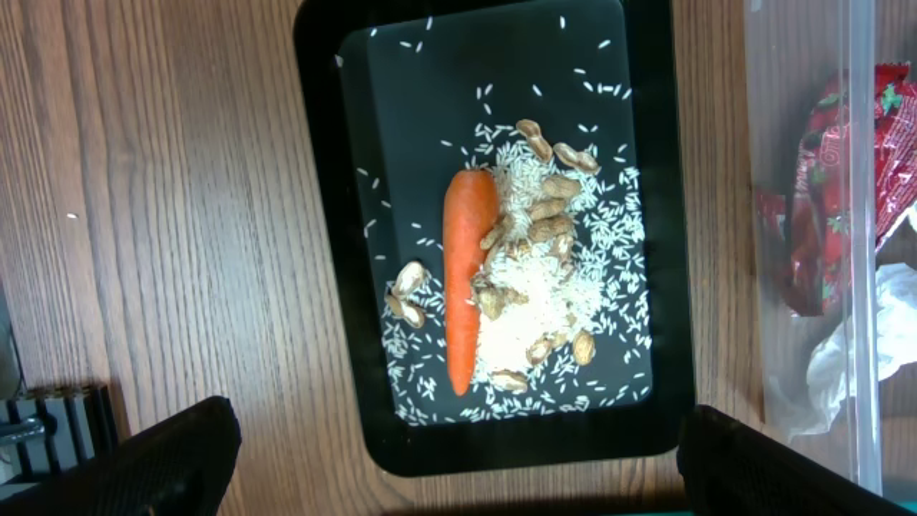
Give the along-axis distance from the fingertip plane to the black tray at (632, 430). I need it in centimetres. ~14.2 centimetres.
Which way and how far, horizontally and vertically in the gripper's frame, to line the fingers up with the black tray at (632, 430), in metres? Right by 0.108 metres and down by 0.151 metres.
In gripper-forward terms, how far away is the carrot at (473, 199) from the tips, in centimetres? ~17.2 centimetres.
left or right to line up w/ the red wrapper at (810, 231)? Right.
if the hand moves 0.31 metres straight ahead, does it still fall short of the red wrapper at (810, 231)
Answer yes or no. No.
